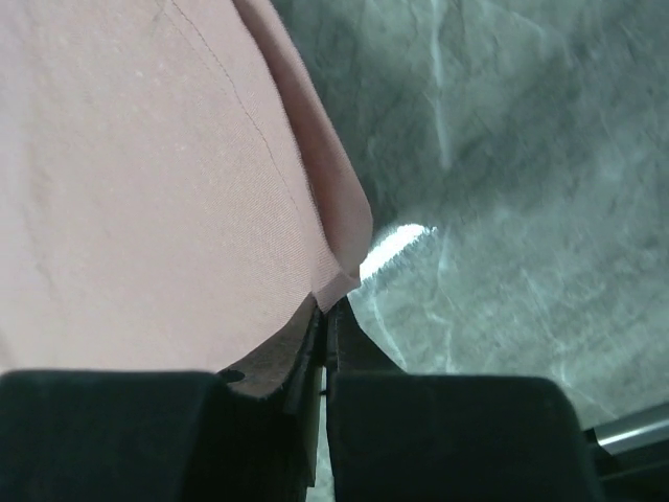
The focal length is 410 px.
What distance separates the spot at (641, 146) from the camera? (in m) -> around 0.129 m
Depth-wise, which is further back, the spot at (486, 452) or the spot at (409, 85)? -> the spot at (409, 85)
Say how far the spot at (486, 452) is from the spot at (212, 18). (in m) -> around 0.158 m
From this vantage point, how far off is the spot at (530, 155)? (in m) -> around 0.139 m
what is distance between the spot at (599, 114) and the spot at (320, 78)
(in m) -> around 0.092 m
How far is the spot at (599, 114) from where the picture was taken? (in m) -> around 0.127 m
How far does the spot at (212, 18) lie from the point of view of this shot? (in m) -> around 0.143 m
